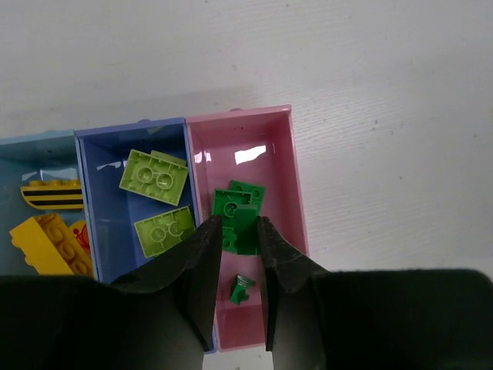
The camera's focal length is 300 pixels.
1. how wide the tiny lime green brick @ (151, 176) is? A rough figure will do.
3 cm
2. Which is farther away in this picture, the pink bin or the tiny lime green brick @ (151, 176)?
the pink bin
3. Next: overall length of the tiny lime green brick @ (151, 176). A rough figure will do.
5 cm
